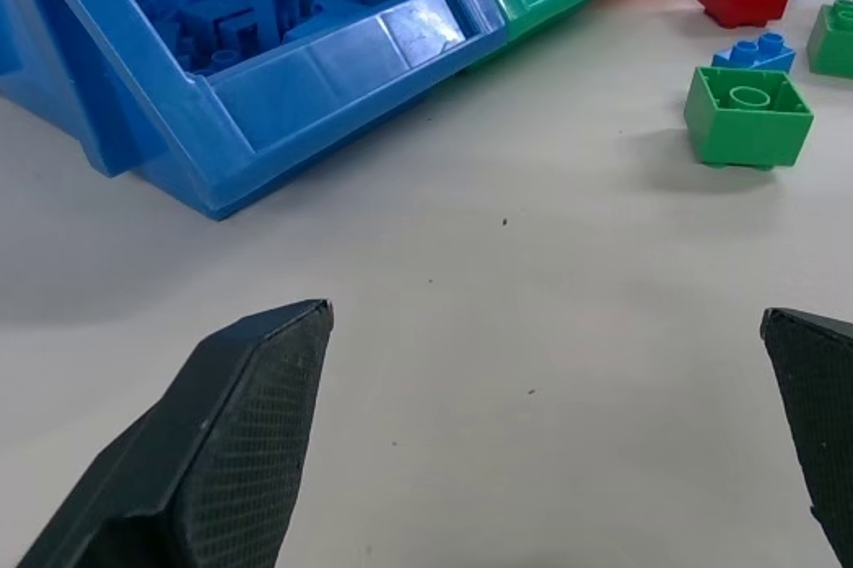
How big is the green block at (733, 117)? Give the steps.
Real size ≈ 4.3 cm
Edges: (685, 115), (810, 122)
Size in pixels = √((810 - 685)² + (122 - 115)²) = 125 px
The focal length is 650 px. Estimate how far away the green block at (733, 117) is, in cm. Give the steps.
Distance = focal length · real size / size in pixels = 650 · 4.3 / 125 = 22.4 cm
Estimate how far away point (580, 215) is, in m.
0.199
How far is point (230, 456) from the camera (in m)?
0.065
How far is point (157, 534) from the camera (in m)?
0.056
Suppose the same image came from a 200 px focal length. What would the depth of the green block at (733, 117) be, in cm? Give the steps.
Distance = focal length · real size / size in pixels = 200 · 4.3 / 125 = 6.9 cm
